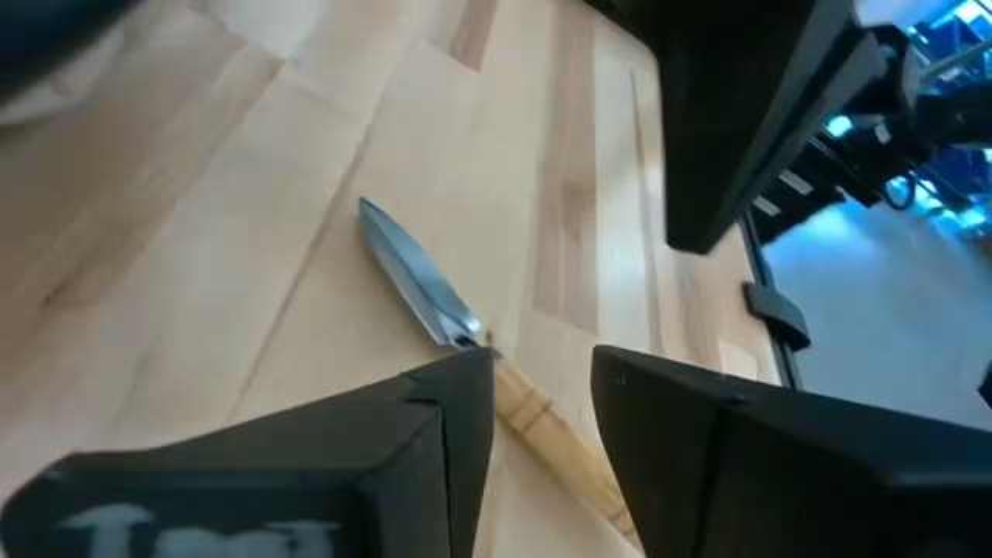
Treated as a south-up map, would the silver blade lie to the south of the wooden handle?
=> Yes.
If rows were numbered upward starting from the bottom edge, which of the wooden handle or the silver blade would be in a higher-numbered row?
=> The silver blade.
